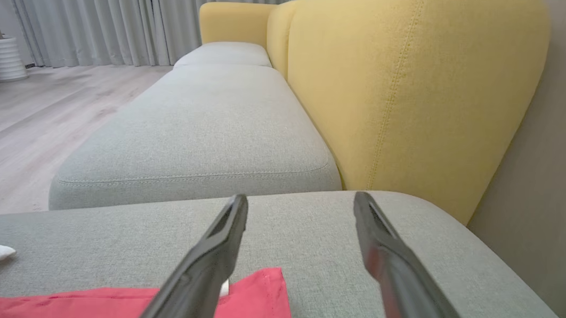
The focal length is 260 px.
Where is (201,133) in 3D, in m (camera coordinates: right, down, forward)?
(-0.173, -0.052, 0.572)

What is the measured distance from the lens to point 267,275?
0.205m

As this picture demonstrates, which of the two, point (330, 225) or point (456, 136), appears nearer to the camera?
point (330, 225)

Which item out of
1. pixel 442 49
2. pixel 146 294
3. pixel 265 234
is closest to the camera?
pixel 146 294

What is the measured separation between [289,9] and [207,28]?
129.9 cm

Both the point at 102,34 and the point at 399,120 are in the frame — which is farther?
the point at 102,34

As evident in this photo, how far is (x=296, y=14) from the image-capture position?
4.208ft

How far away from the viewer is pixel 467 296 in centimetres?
22.7

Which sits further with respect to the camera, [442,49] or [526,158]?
[526,158]

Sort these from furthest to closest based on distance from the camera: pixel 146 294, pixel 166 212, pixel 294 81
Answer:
pixel 294 81
pixel 166 212
pixel 146 294

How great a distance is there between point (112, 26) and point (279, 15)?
8.005 ft

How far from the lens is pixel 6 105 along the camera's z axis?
188.2cm

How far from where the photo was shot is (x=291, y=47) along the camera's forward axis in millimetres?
1314

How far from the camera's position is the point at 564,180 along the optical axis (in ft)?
1.352

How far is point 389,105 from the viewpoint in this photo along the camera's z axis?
43.9 cm

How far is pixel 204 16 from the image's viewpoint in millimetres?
2442

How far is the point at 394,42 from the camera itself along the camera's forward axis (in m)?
0.417

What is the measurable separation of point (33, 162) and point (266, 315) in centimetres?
149.0

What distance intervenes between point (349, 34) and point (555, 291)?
2.160 feet

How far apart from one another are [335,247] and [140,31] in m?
3.633

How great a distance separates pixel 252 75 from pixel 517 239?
1.042 m

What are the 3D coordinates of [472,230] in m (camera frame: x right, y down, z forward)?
(0.451, 0.170, 0.584)

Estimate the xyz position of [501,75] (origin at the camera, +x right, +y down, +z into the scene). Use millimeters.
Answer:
(356, -136, 411)
